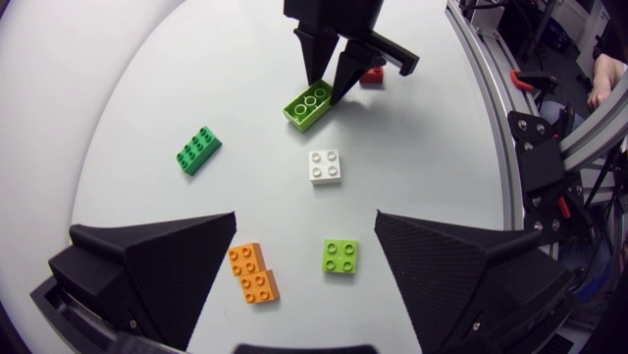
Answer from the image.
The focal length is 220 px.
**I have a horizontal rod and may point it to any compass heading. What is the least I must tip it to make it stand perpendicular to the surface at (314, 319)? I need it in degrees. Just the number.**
90

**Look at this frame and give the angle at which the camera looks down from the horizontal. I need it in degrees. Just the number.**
70

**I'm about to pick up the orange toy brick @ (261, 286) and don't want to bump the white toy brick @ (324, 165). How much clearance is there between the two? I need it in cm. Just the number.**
10.0

